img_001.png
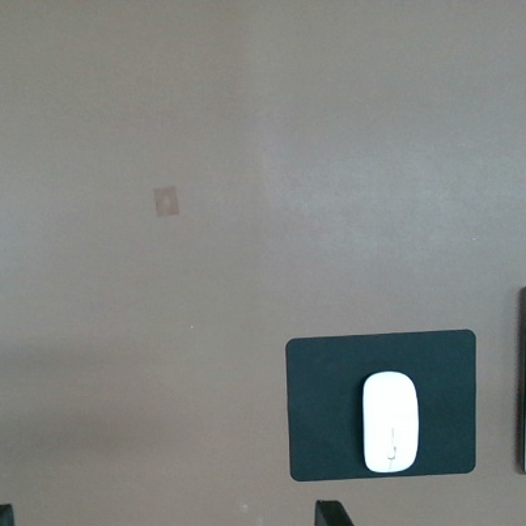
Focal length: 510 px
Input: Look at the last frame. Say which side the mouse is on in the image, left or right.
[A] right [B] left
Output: A
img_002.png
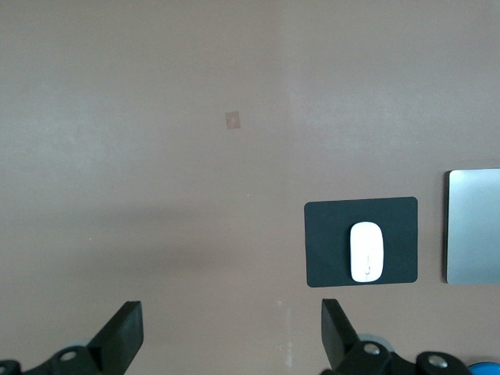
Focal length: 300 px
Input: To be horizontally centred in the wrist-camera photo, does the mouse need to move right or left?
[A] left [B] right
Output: A
